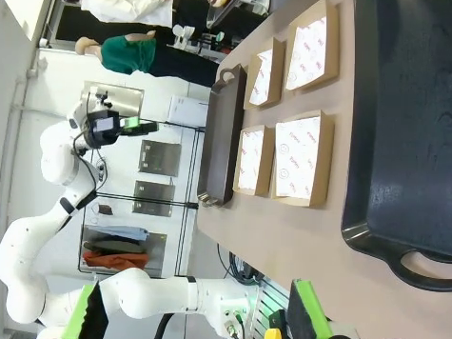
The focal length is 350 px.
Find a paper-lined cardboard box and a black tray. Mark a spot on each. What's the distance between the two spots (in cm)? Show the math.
Paper-lined cardboard box: at (256, 147), depth ≈ 71.7 cm
Black tray: at (419, 195), depth ≈ 30.6 cm
Difference across the image ≈ 13.9 cm
Depth difference = 71.7 − 30.6 = 41.1 cm
Distance = √(difference across the image² + depth difference²) = √(13.9² + 41.1²) = 43.4 cm
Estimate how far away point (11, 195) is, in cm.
391.4
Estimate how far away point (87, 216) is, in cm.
409.4
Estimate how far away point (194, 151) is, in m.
4.417
